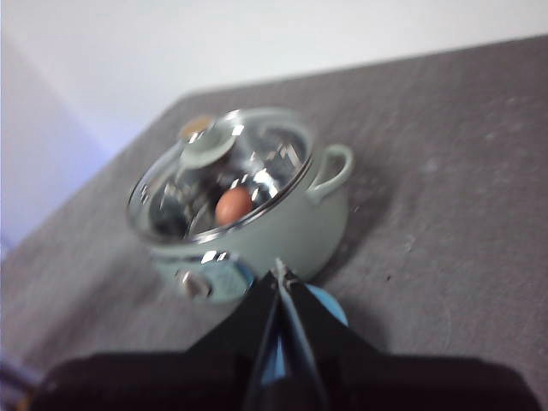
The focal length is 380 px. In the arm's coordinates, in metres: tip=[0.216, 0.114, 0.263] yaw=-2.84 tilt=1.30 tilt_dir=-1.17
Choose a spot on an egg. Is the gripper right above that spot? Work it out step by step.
Egg: at (233, 206)
Going straight down, the gripper lands: below the picture
Gap right in the picture ≈ -0.115 m
Gap up in the picture ≈ 0.283 m
Picture right, in the arm's axes = (cos(yaw), sin(yaw)) = (cos(-2.84), sin(-2.84)) = (-0.955, -0.297)
Picture up, in the arm's axes = (-sin(yaw), cos(yaw)) = (0.297, -0.955)
Move = gap right × picture right + gap up × picture up = -0.115 × (-0.955, -0.297) + 0.283 × (0.297, -0.955) = (0.194, -0.236) m
New position = tip + move = (0.216, 0.114) + (0.194, -0.236) = (0.410, -0.122) m
Distance to move = √(0.194² + (-0.236)²) = 0.306 m
Lined up (within 0.02 m)? 0.306 ≥ 0.02, so no
